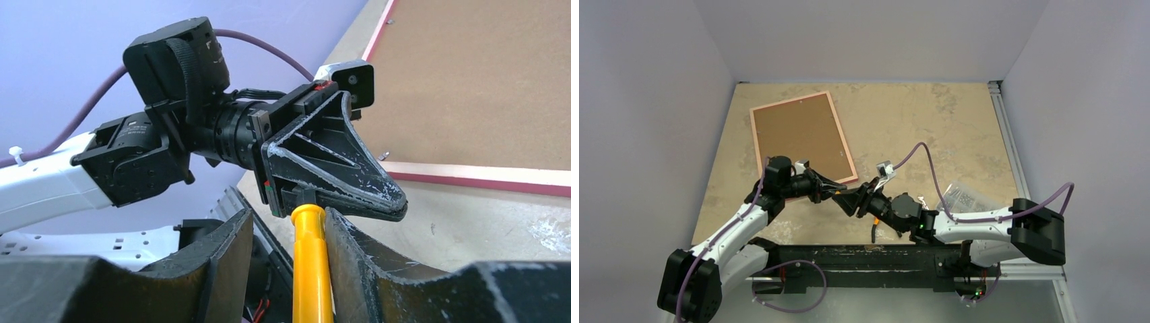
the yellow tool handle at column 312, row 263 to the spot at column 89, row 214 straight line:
61.0 centimetres.
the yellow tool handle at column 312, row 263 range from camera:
12.1 centimetres.
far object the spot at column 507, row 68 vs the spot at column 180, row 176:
The spot at column 507, row 68.
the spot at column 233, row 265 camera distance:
9.2 centimetres.
